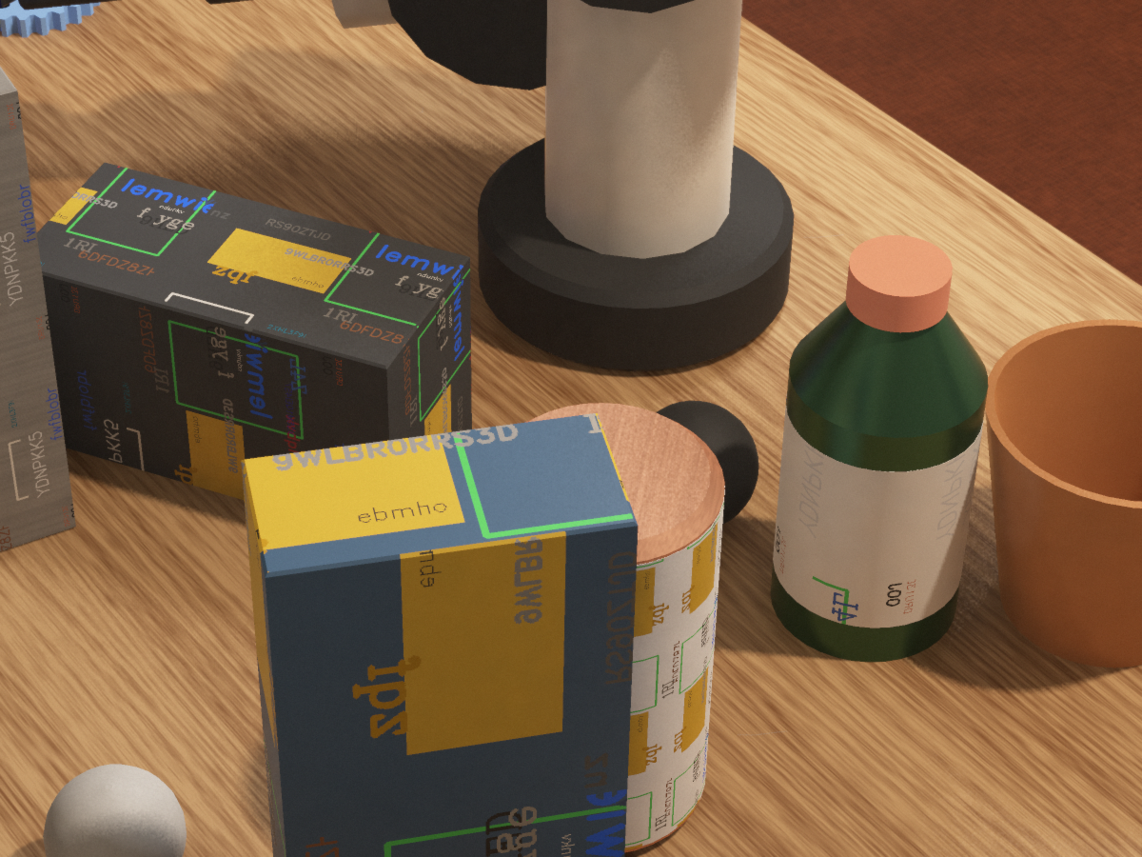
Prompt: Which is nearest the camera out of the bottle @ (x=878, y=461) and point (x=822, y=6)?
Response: The bottle @ (x=878, y=461)

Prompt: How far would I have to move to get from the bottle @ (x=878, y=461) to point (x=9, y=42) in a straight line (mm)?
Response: ~484 mm

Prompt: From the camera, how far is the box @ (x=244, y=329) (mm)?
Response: ~872 mm

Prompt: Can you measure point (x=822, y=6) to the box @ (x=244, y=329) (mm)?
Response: ~1926 mm

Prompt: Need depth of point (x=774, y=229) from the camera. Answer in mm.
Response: ~983 mm

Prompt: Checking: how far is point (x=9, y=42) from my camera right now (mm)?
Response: ~1136 mm

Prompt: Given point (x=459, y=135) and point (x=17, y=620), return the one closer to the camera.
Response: Point (x=17, y=620)

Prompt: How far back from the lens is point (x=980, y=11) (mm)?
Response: ~2722 mm

